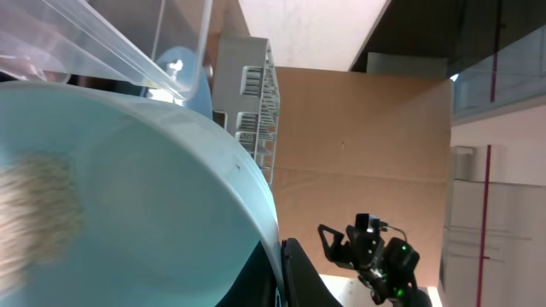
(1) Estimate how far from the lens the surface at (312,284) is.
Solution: About 2.5 inches
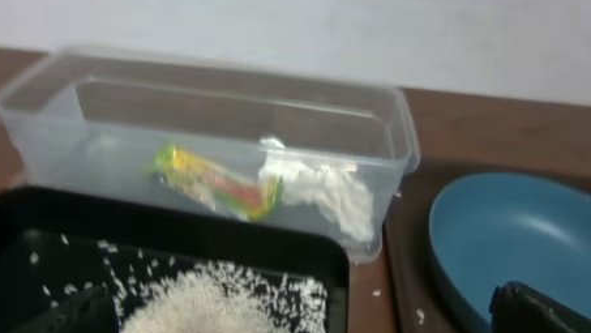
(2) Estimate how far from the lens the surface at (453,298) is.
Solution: About 11.7 inches
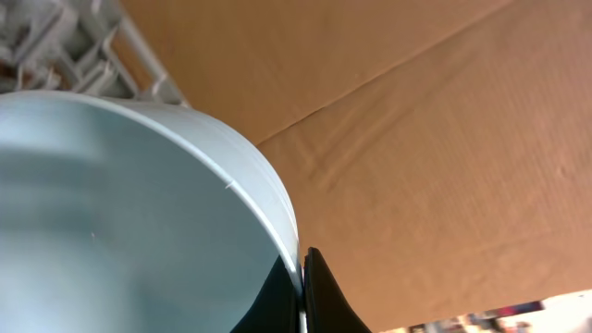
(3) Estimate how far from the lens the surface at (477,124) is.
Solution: About 13.6 inches
